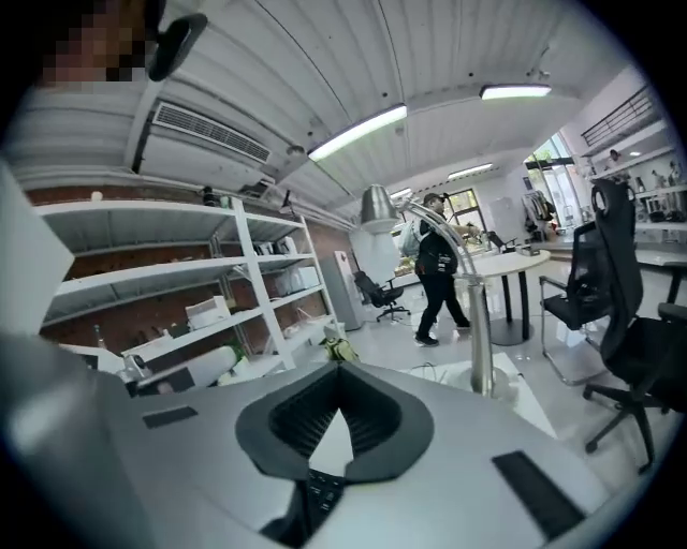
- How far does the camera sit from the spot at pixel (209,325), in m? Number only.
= 0.843
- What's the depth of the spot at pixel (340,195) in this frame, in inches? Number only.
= 147.8
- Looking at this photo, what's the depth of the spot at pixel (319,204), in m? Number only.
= 3.904
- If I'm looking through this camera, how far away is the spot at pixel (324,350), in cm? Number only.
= 212.1
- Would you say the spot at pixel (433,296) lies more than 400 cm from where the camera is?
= No
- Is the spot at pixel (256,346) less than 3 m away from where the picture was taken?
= Yes
